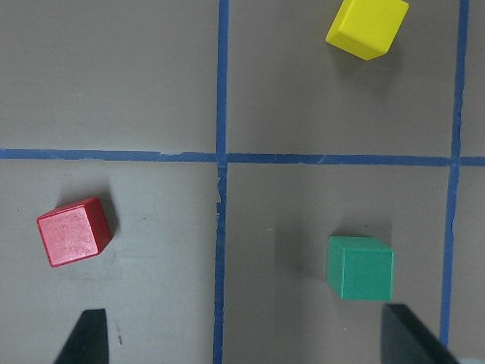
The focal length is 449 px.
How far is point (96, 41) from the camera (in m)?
0.457
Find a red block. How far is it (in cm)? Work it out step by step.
Position in the image: (74, 232)
Opposite edges: (43, 241), (107, 221)
Span in the image = sqrt((107 - 43)^2 + (241 - 221)^2) = 67 px
Real span ≈ 6.7 cm
Distance from the camera = focal length * real span / span in the image = 449 * 6.7 / 67 = 44.9 cm
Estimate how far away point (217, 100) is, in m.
0.462
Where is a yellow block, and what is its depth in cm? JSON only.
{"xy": [366, 21], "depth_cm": 40.9}
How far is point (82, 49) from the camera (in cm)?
45.7
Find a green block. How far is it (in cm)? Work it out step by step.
Position in the image: (360, 267)
Opposite edges: (327, 266), (393, 269)
Span in the image = sqrt((393 - 327)^2 + (269 - 266)^2) = 66 px
Real span ≈ 6.3 cm
Distance from the camera = focal length * real span / span in the image = 449 * 6.3 / 66 = 42.9 cm
